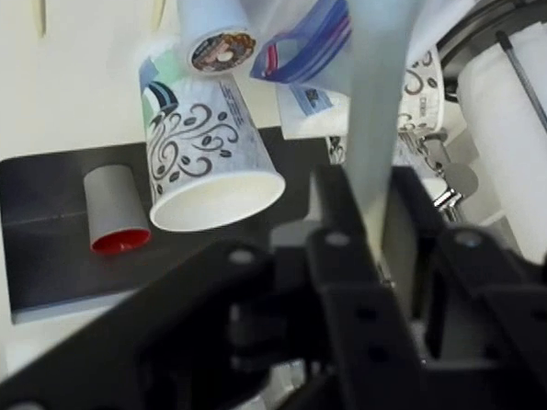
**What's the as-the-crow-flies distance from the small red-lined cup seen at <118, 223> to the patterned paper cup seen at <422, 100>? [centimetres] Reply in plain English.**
Best guess: 57.1 centimeters.

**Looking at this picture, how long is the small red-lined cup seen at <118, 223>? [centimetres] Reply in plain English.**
Somewhere around 13.5 centimeters.

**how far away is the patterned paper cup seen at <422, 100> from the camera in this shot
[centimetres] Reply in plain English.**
That's 47.6 centimeters.

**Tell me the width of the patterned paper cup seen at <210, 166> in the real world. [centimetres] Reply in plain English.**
About 7.1 centimeters across.

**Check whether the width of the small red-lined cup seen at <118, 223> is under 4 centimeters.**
no

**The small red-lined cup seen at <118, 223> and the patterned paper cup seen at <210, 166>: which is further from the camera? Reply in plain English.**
The small red-lined cup is further away.

